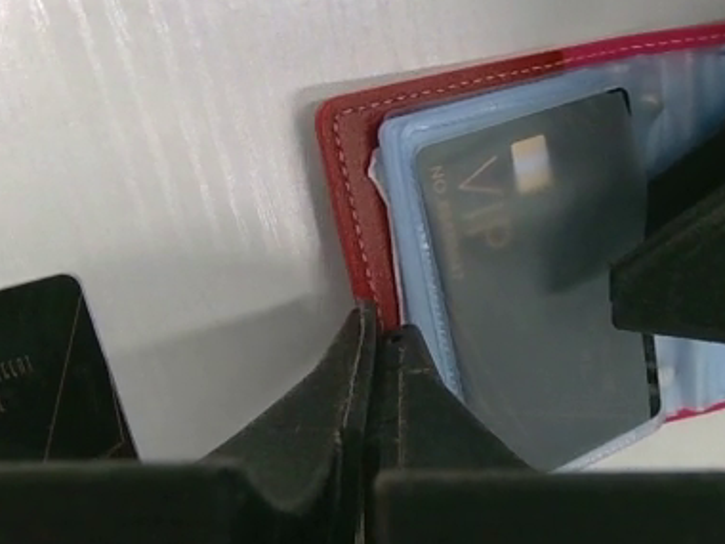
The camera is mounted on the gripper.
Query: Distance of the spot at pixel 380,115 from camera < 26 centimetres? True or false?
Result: True.
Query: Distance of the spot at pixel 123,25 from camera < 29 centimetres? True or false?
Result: True.
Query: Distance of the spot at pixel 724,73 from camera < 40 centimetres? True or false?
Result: True.
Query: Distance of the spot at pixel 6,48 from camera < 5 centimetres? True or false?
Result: False.
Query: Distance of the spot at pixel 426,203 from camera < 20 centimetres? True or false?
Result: True.
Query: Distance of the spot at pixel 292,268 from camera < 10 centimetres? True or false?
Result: False.
